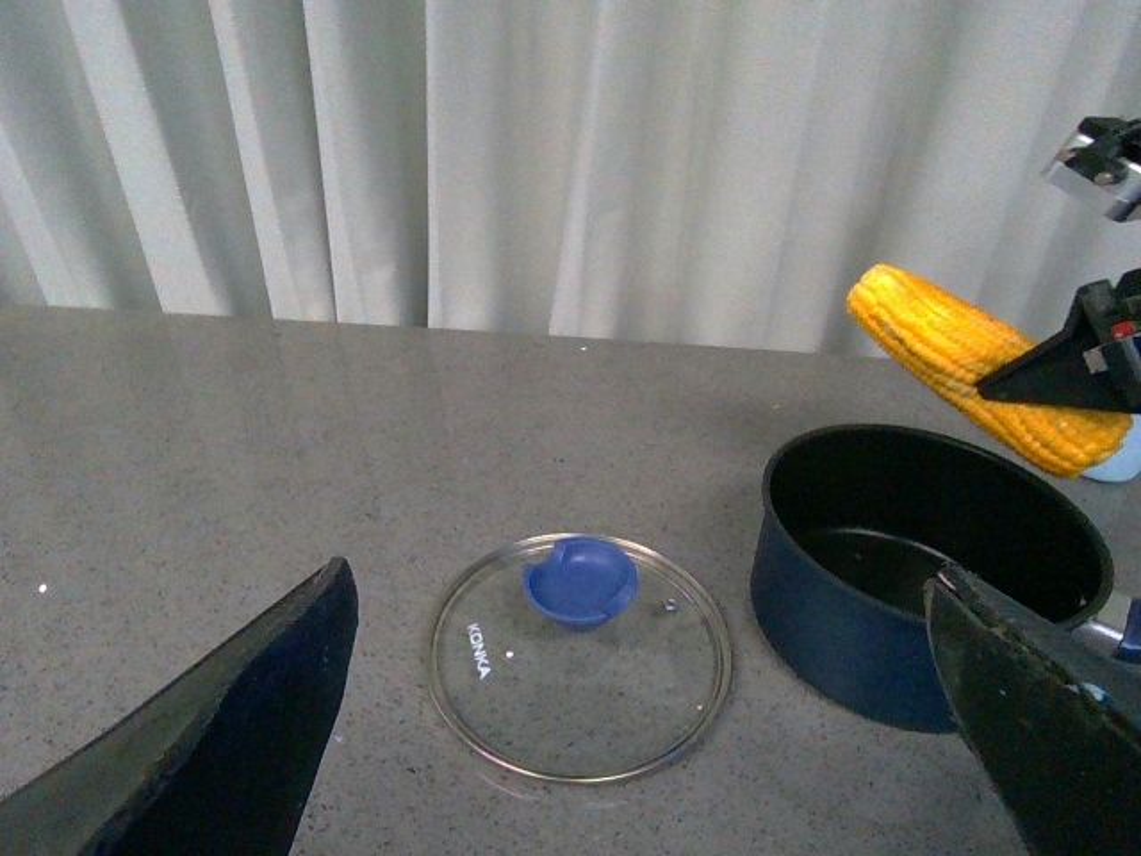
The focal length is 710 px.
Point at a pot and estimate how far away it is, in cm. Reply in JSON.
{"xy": [874, 507], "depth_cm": 46.9}
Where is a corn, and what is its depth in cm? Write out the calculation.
Pixel: (945, 339)
Edges: (864, 275), (1105, 459)
Apparent size = sqrt((1105 - 864)^2 + (459 - 275)^2) = 303 px
True size: about 14.8 cm
Depth = focal length * true size / apparent size = 710 * 14.8 / 303 = 34.7 cm
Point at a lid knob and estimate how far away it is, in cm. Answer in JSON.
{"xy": [583, 584], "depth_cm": 37.8}
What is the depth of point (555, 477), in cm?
53.9
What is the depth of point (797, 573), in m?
0.35
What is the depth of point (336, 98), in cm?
61.4
